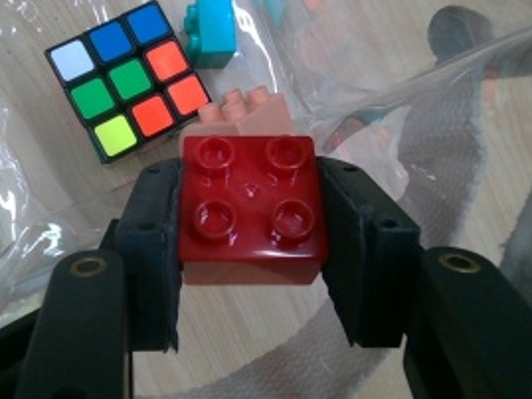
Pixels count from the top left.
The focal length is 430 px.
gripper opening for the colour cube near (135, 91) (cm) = 5.3
